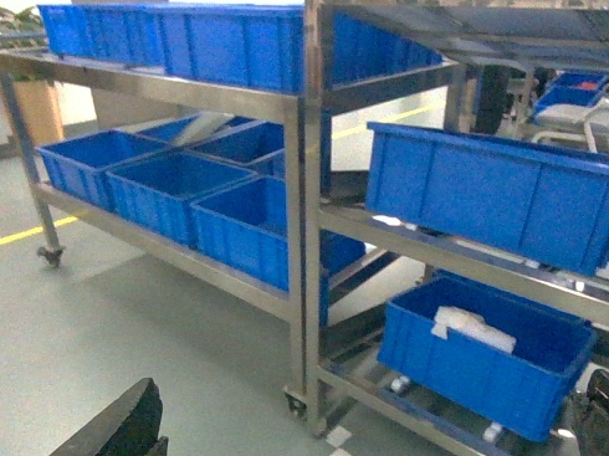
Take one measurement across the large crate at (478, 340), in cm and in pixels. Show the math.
Real size ≈ 42.9 cm
Edge pixels: (395, 298), (572, 388)
Size in the image = √((572 − 395)² + (388 − 298)²) = 199 px
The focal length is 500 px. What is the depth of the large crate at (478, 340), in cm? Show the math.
Depth = focal length × real size ÷ size in the image = 500 × 42.9 ÷ 199 = 107.8 cm
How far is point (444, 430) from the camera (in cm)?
106.3
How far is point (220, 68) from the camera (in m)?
1.134
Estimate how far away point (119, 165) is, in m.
1.731
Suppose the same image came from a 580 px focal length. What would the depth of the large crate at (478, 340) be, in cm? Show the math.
Depth = focal length × real size ÷ size in the image = 580 × 42.9 ÷ 199 = 125.0 cm
